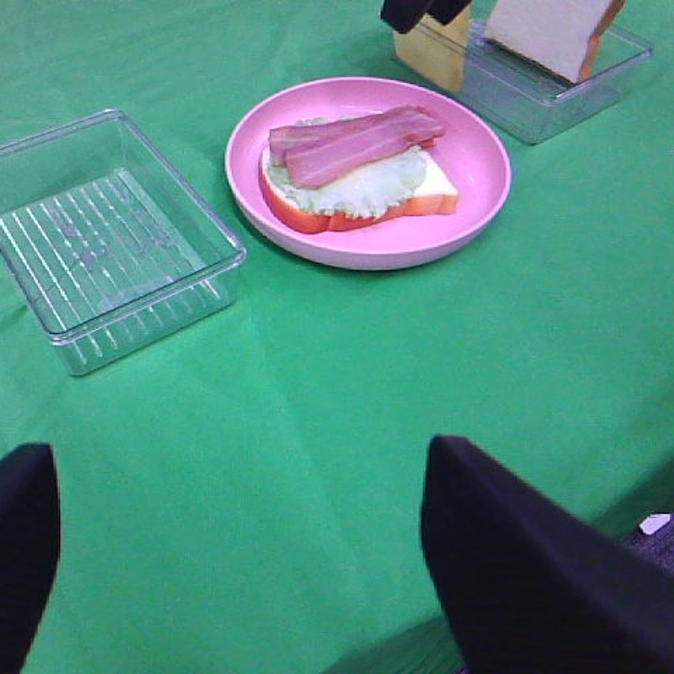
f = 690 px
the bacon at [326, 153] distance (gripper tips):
43.1 cm
